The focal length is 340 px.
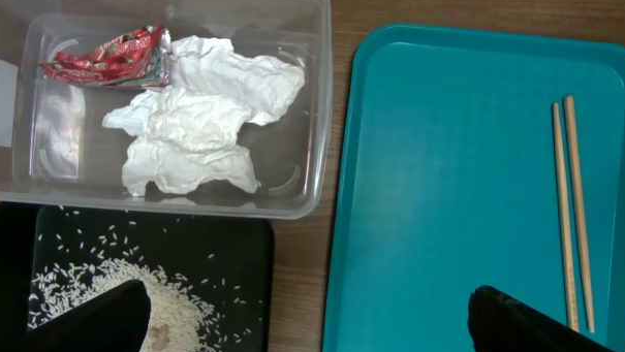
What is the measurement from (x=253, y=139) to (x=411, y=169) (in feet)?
0.549

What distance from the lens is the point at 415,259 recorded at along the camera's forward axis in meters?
0.346

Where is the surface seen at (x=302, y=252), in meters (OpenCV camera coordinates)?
(-0.011, 0.079, 0.348)

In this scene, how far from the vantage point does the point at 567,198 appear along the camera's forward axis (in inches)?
13.57

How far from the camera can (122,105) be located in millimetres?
348

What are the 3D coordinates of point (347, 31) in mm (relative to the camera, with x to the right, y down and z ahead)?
(37, -154, 359)

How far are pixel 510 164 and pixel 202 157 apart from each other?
313mm

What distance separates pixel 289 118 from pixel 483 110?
20.4 cm

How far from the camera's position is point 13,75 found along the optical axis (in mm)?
324

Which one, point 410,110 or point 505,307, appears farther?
point 410,110

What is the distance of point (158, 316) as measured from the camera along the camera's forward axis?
0.341 meters

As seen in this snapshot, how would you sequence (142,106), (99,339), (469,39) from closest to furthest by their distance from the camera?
1. (99,339)
2. (142,106)
3. (469,39)

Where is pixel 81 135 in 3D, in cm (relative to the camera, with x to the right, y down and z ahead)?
(-24.2, -4.2, 34.8)

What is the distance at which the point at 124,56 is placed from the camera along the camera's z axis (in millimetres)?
319

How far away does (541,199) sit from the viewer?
1.142ft

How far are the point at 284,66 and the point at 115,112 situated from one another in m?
0.173

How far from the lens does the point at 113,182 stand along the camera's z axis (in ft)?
1.140

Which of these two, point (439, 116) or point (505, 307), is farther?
point (439, 116)

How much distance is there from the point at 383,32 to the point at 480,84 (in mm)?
116

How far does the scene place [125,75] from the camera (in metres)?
0.320

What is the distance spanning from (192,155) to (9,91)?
189 mm

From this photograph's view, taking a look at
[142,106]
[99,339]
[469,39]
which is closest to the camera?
[99,339]
